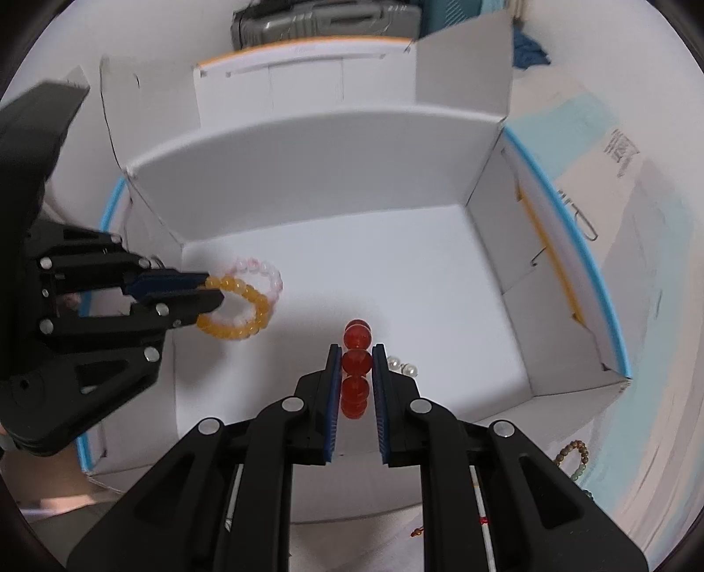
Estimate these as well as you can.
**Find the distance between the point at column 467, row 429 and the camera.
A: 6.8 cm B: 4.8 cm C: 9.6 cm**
A

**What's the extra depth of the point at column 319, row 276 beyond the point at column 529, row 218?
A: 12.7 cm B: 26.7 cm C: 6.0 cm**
C

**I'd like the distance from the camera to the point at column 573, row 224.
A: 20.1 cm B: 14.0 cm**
B

